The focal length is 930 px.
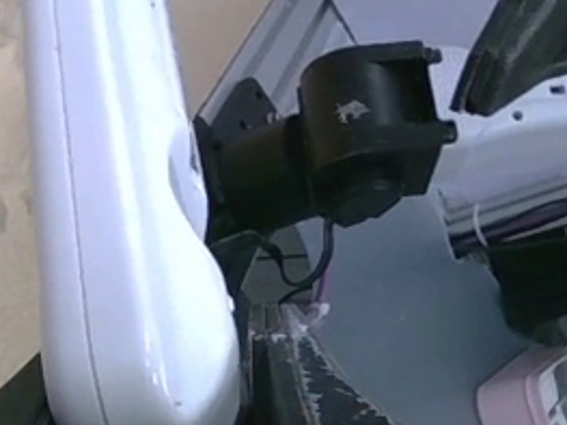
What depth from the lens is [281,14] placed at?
0.743 meters

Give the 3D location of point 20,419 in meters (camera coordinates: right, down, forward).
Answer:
(-0.027, 0.021, 0.096)

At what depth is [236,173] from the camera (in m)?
0.544

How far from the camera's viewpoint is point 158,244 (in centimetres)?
11.0

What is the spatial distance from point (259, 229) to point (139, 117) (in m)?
0.423

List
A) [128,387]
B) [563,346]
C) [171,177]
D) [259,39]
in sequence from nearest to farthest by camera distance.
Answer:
[128,387]
[171,177]
[259,39]
[563,346]

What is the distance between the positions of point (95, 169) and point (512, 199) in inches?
30.49

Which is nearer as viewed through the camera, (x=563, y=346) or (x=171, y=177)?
(x=171, y=177)

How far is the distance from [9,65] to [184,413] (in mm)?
396

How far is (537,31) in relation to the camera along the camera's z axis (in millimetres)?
166

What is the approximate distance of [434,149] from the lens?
48.8 centimetres

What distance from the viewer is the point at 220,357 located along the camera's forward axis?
0.111 meters

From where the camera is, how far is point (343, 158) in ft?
1.583

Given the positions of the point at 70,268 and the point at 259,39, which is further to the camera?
the point at 259,39

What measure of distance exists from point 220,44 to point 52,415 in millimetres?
576

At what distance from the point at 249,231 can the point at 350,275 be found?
0.175 m

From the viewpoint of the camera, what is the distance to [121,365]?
0.099 m

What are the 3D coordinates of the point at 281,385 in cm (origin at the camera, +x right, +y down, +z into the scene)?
(0.0, 2.0, 10.9)

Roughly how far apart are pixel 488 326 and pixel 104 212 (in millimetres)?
830

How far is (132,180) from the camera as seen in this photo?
11.4 cm

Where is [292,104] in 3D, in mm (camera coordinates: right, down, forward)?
(5, -83, 704)

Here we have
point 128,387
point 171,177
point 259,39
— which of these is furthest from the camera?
point 259,39
